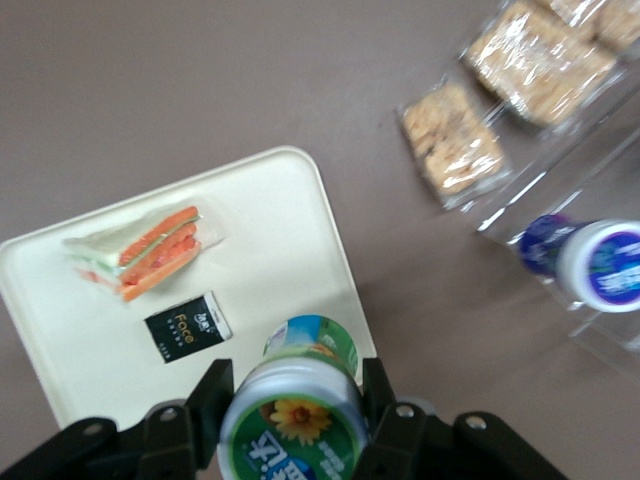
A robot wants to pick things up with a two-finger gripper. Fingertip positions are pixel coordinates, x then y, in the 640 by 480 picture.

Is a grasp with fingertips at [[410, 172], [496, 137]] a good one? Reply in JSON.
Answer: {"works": true}

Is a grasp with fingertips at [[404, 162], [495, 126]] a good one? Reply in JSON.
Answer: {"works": true}

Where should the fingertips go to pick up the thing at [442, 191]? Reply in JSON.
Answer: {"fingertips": [[406, 163], [493, 122]]}

